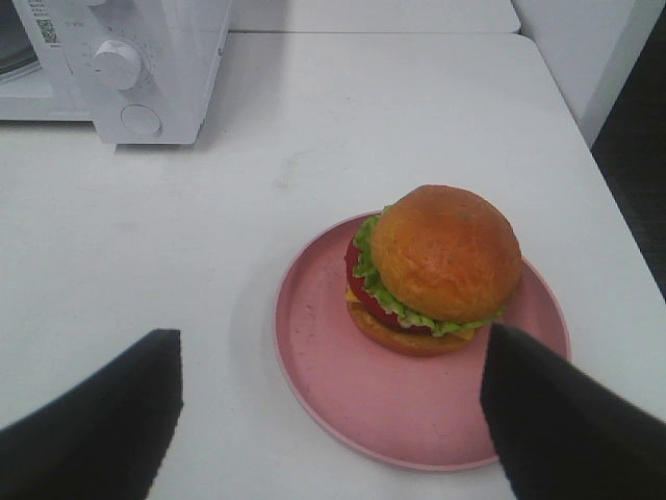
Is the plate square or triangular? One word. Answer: Round.
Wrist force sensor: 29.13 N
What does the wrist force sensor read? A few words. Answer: It reads 29.13 N.
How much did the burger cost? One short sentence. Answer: I can't tell its price from the photo.
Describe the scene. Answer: A burger with lettuce and a red layer sits on a round pink plate on a white surface. A light grey appliance with a knob is at the top left. Two dark, blurry gripper fingers reach in from the bottom corners.
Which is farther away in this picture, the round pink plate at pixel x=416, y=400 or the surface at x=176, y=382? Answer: Comparing how far the round pink plate at pixel x=416, y=400 and the surface at x=176, y=382 are from the camera, the farther is the round pink plate at pixel x=416, y=400.
